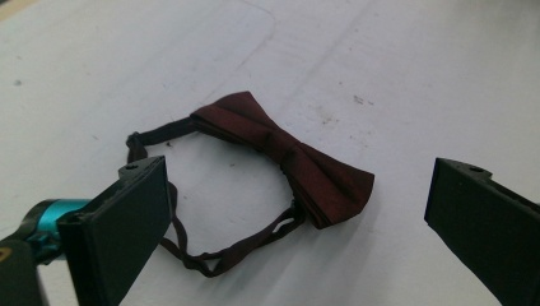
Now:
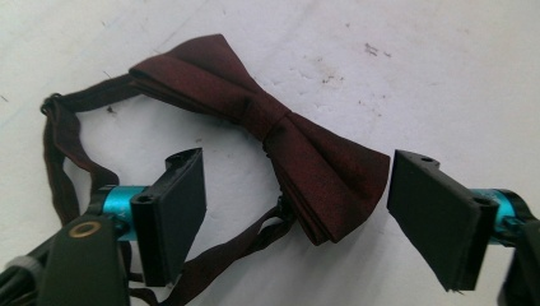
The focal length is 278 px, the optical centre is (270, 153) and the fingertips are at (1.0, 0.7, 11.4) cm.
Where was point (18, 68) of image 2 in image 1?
[105, 116]
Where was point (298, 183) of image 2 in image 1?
[305, 187]
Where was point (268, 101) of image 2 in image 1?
[283, 134]
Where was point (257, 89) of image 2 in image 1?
[276, 127]
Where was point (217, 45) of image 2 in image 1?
[246, 98]
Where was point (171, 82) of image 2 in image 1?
[217, 122]
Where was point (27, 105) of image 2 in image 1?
[110, 141]
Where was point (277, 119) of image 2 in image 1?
[290, 146]
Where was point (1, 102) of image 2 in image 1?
[93, 140]
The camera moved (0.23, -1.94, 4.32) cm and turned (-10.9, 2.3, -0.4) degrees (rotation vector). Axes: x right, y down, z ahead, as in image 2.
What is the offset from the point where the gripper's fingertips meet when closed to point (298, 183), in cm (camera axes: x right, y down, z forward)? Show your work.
In image 1: (305, 187)
Lens distortion: small
Corrected for the turn = (305, 187) rotated by (10.9, -2.3, 0.4) degrees = (293, 134)
Parallax in y = 134 − 183 = -49 px
Pixels from centre = 134 − 153 = -19 px
Depth = (focal length × move down − pixels from centre × move ahead) / parallax = (278 × (-1.94) − (-19) × 4.32) / (-49) = (-539.32 − (-82.08)) / (-49) = -457.24 / (-49) = 9.3 cm
Right of the camera = (x − centre x) × depth / focal length = (298 − 270) × 9.3 / 278 = 0.9 cm
Down from the camera = (y − centre y) × depth / focal length = (183 − 153) × 9.3 / 278 = 1.0 cm
Offset = (right, down, depth) − fingertips = (0.9, 1.0, 9.3) − (1.0, 0.7, 11.4) = (-0.1, 0.3, -2.1) cm
If I closed now, would that point be between the fingertips? yes
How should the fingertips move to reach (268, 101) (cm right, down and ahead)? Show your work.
In image 1: (283, 134)
Lens distortion: small
Corrected for the turn = (283, 134) rotated by (10.9, -2.3, 0.4) degrees = (272, 80)
Parallax in y = 80 − 101 = -21 px
Pixels from centre = 80 − 153 = -73 px
Depth = (focal length × move down − pixels from centre × move ahead) / parallax = (278 × (-1.94) − (-73) × 4.32) / (-21) = (-539.32 − (-315.36)) / (-21) = -223.96 / (-21) = 10.7 cm
Right of the camera = (x − centre x) × depth / focal length = (268 − 270) × 10.7 / 278 = -0.1 cm
Down from the camera = (y − centre y) × depth / focal length = (101 − 153) × 10.7 / 278 = -2.0 cm
Offset = (right, down, depth) − fingertips = (-0.1, -2.0, 10.7) − (1.0, 0.7, 11.4) = (-1.1, -2.7, -0.7) cm
If I closed now, would that point be between the fingertips? no
